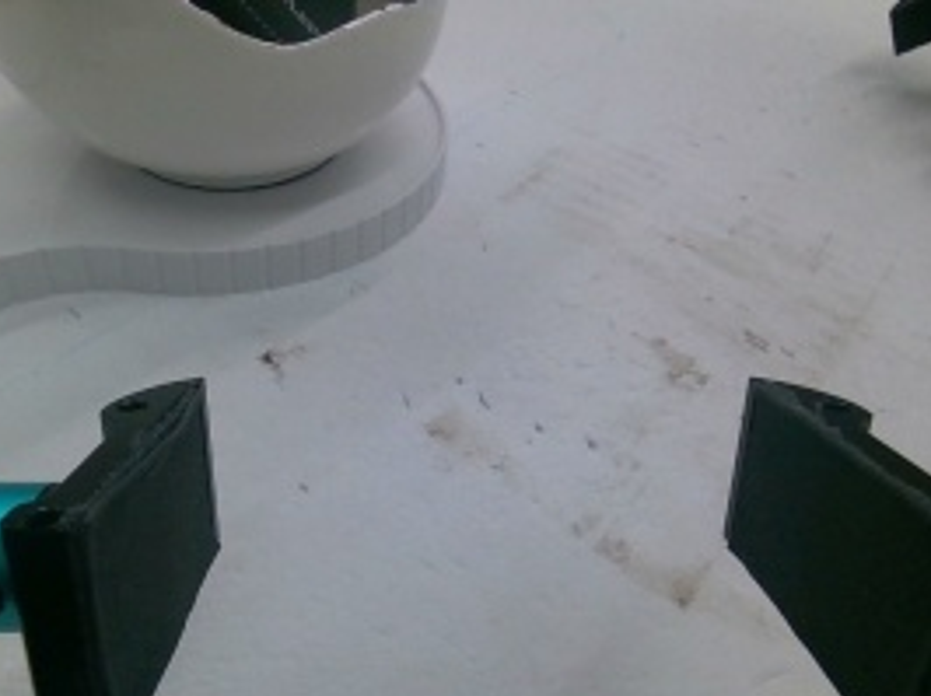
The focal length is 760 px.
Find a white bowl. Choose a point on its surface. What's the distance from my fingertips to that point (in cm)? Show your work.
Where the fingertips would meet: at (471, 470), depth ~ 11.4 cm
White bowl: at (222, 110), depth ~ 18.9 cm
Forward = object depth - fingertip depth = 18.9 - 11.4 = 7.5 cm
Right of the fingertips ~ -5.6 cm
Down from the fingertips ~ -8.5 cm
Straight-line distance = sqrt(forward**2 + right**2 + down**2) = sqrt(7.5**2 + (-5.6)**2 + (-8.5)**2) = 12.6 cm
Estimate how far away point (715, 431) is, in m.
0.203
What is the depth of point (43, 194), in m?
0.223
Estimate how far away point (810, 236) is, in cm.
27.3
